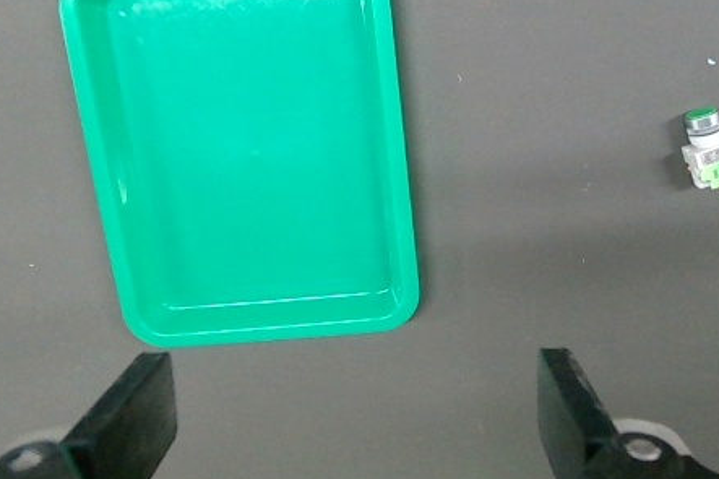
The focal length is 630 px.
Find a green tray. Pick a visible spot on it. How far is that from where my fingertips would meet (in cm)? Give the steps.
Where the fingertips would meet: pixel (358, 392), depth ≈ 16.4 cm
Green tray: pixel (236, 70), depth ≈ 53.1 cm
Forward = object depth − fingertip depth = 53.1 − 16.4 = 36.7 cm
Right of the fingertips ≈ -12.6 cm
Down from the fingertips ≈ -13.3 cm
Straight-line distance = √(forward² + right² + down²) = √(36.7² + (-12.6)² + (-13.3)²) = 41.0 cm
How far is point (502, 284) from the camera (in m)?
0.57
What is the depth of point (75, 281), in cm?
58.0
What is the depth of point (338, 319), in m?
0.55
